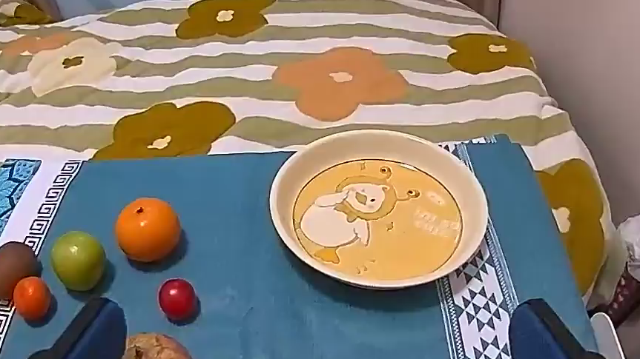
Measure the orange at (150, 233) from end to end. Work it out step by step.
True span: about 5.6 cm
Edge pixels: (127, 205), (168, 254)
Span in pixels = sqrt((168 - 127)^2 + (254 - 205)^2) = 64 px
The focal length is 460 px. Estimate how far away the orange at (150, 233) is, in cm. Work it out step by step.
Distance = focal length * true span / span in pixels = 460 * 5.6 / 64 = 40.2 cm
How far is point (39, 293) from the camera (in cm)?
33.6
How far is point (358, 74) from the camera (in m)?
0.986
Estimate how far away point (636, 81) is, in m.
0.802
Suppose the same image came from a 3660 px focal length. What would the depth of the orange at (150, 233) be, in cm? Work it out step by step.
Distance = focal length * true span / span in pixels = 3660 * 5.6 / 64 = 320.2 cm
